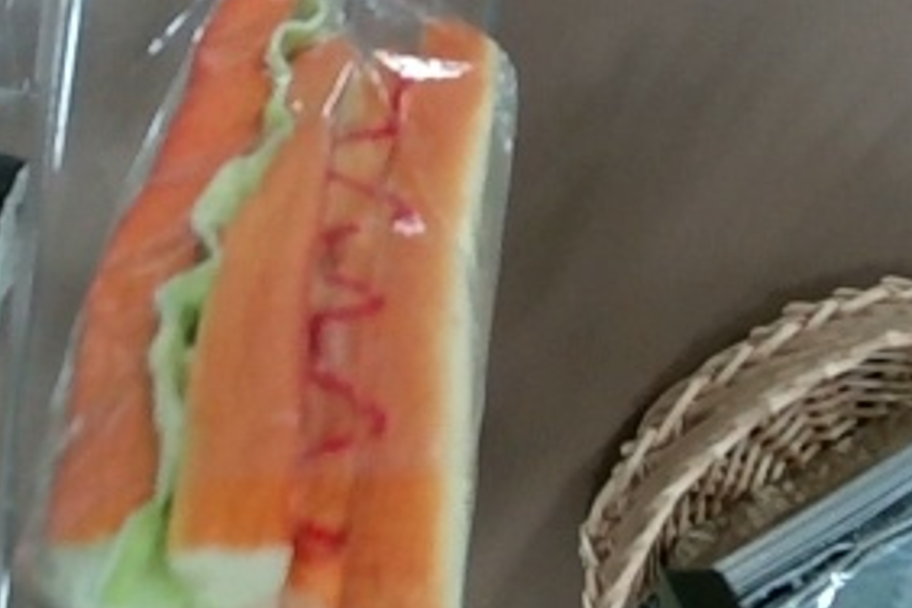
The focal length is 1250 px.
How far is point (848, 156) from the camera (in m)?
0.40
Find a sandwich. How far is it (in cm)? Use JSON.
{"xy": [263, 480], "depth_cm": 12.9}
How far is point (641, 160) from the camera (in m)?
0.40
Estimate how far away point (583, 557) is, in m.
0.40
